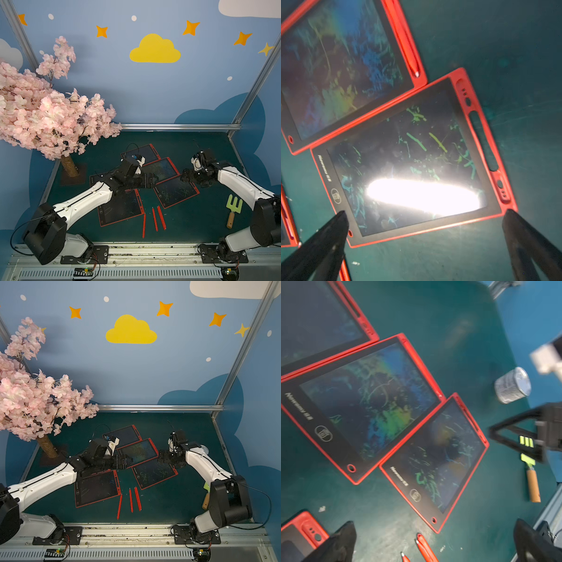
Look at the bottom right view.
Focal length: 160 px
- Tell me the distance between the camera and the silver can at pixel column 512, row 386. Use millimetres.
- Around 380 mm.
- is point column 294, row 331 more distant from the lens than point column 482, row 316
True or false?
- false
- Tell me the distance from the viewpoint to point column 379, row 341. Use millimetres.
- That's 278 mm.
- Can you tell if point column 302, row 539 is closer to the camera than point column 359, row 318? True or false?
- true
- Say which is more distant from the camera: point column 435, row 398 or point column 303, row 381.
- Point column 435, row 398 is further away.
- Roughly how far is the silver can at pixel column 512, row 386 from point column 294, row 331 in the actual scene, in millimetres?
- 418 mm or so.
